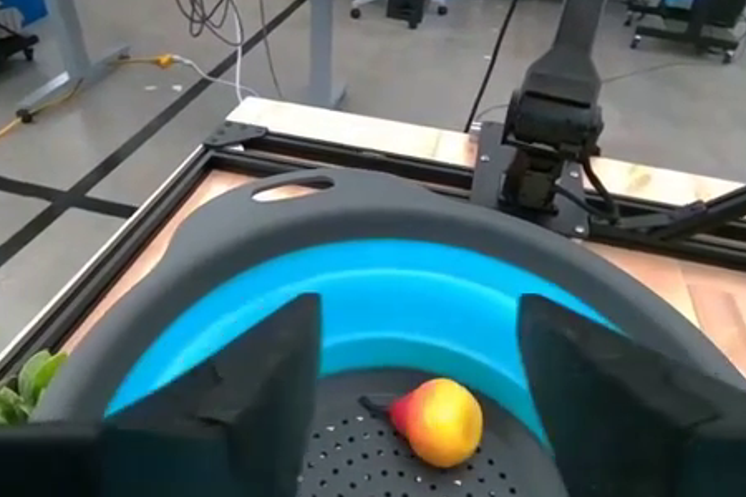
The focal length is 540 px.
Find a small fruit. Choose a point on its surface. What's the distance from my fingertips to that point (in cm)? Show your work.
Where the fingertips would meet: pixel (424, 322), depth ≈ 11.0 cm
Small fruit: pixel (438, 416), depth ≈ 19.9 cm
Ahead = object depth − fingertip depth = 19.9 − 11.0 = 8.9 cm
Right of the fingertips ≈ 1.4 cm
Down from the fingertips ≈ 5.1 cm
Straight-line distance = √(ahead² + right² + down²) = √(8.9² + 1.4² + 5.1²) = 10.4 cm
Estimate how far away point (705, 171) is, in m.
2.33
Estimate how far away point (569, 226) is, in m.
0.56
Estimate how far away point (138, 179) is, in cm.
205.2
